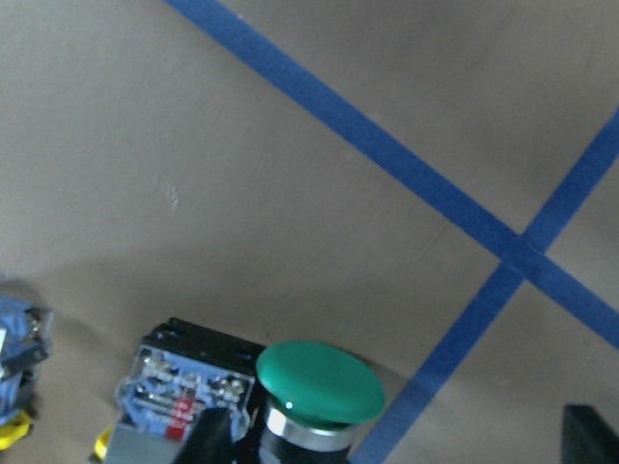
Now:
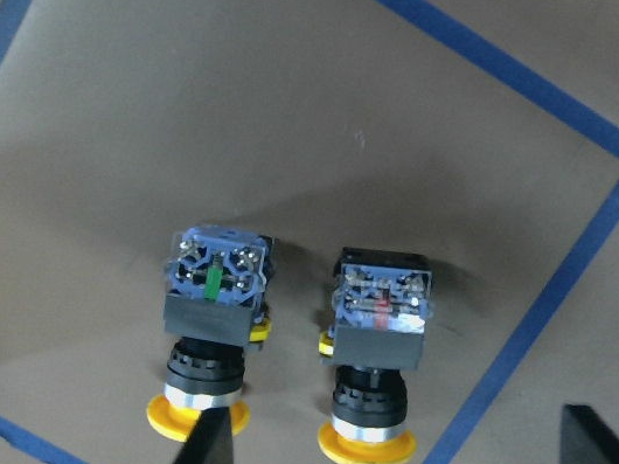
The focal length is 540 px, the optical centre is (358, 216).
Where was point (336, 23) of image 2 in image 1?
[152, 54]
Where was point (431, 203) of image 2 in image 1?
[256, 285]
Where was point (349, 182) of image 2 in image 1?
[155, 250]
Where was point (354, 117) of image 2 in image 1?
[166, 170]
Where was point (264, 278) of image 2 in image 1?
[0, 369]
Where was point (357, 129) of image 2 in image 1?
[170, 185]
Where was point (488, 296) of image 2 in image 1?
hidden
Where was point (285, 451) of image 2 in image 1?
out of view
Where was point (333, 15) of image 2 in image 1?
[149, 44]
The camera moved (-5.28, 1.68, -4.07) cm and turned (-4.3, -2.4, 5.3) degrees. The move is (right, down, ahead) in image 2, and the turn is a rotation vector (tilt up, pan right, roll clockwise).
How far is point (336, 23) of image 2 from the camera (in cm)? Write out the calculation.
In image 1: (152, 54)
Lens distortion: small
Without the rotation = (152, 54) rotated by (4.3, 2.4, -5.3) degrees = (157, 31)
Disparity in x = 157 - 336 = -179 px
Pixels from centre = 157 - 358 = -201 px
Depth = (focal length * move right - pixels from centre * move ahead) / disparity = (540 * (-5.28) - (-201) * (-4.07)) / (-179) = (-2851.2 - 818.07) / (-179) = -3669.27 / (-179) = 20.5 cm
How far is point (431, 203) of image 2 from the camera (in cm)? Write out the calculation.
In image 1: (256, 285)
Lens distortion: small
Without the rotation = (256, 285) rotated by (4.3, 2.4, -5.3) degrees = (285, 252)
Disparity in x = 285 - 431 = -146 px
Pixels from centre = 285 - 358 = -73 px
Depth = (focal length * move right - pixels from centre * move ahead) / disparity = (540 * (-5.28) - (-73) * (-4.07)) / (-146) = (-2851.2 - 297.11) / (-146) = -3148.31 / (-146) = 21.6 cm
